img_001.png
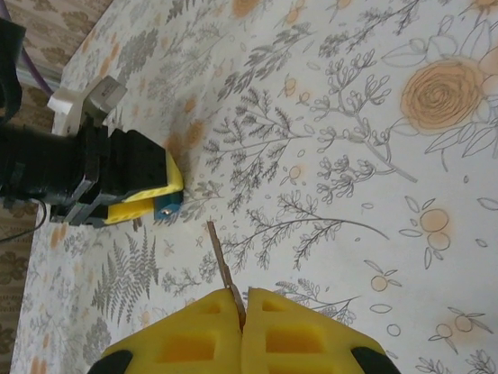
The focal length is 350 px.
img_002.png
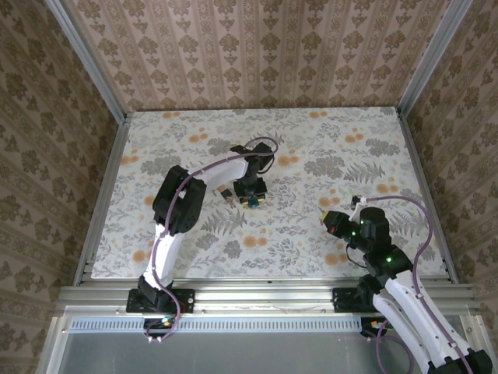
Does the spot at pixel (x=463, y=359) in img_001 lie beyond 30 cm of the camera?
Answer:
nope
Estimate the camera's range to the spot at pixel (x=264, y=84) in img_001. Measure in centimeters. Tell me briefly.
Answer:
Somewhere near 28.3 cm.
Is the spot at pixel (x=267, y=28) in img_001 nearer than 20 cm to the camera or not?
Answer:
nope
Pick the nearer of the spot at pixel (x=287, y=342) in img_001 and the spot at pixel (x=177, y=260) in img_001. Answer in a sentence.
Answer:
That would be the spot at pixel (x=287, y=342) in img_001.
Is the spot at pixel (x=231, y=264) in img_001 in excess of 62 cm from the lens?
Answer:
nope
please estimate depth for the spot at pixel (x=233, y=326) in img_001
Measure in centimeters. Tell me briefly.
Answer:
About 7.3 cm from the camera.
